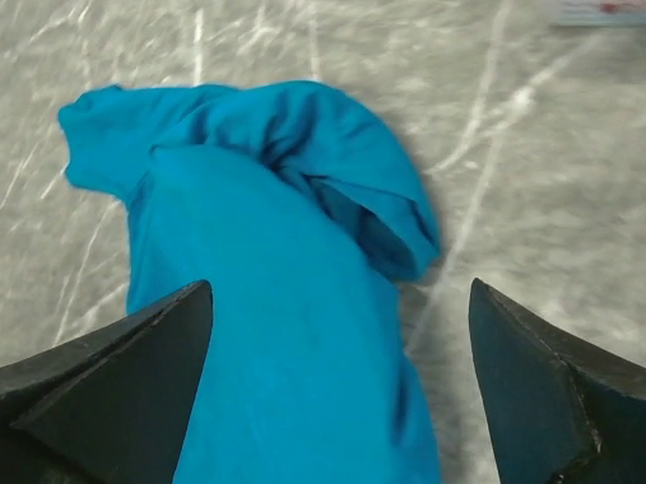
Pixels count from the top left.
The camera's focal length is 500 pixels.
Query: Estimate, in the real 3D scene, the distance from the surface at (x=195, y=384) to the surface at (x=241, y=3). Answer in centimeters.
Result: ~38.0 centimeters
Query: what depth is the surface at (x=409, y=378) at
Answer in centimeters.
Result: Maybe 27.8 centimeters.
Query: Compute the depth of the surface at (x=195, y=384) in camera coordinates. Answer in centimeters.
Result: Its depth is about 13.7 centimeters.
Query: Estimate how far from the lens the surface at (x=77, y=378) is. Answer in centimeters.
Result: I'd estimate 8.3 centimeters.
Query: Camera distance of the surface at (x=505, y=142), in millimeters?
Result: Approximately 325 millimeters.
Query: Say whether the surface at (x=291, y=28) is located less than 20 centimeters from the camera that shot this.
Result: No
